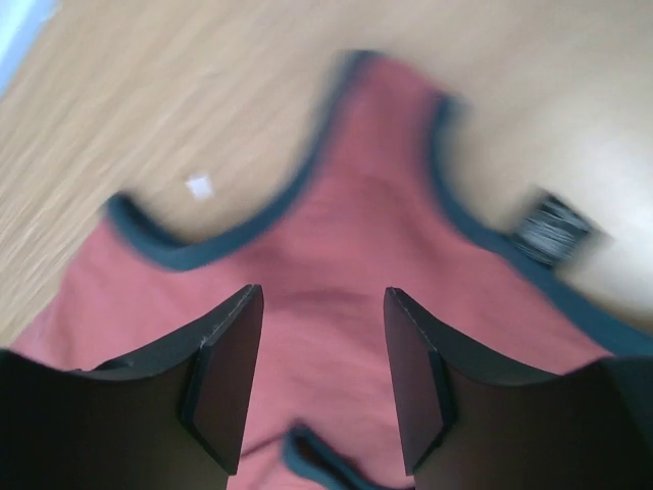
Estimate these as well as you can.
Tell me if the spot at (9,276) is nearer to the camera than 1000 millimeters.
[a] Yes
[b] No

[a]

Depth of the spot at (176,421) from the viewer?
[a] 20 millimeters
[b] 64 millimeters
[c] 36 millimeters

[b]

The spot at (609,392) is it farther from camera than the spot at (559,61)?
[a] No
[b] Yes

[a]

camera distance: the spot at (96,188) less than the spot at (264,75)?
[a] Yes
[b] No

[b]

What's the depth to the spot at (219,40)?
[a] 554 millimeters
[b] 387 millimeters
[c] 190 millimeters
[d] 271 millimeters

[d]

